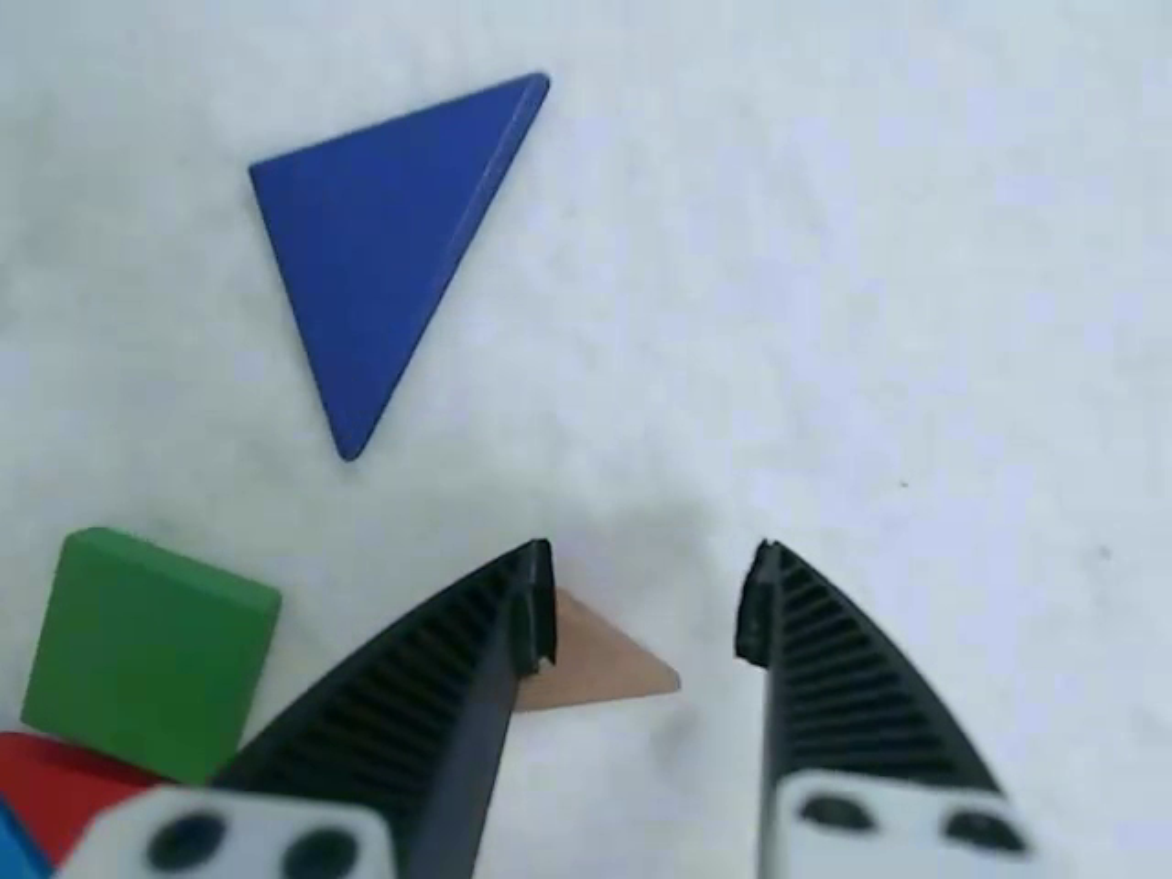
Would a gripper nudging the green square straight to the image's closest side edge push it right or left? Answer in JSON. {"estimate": "left"}
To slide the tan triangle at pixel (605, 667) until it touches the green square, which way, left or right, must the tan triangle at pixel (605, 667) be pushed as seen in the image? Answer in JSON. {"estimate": "left"}
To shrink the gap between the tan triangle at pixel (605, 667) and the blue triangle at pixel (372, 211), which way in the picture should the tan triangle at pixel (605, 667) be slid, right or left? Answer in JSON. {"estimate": "left"}
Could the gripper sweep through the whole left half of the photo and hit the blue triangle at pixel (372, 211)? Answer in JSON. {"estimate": "yes"}
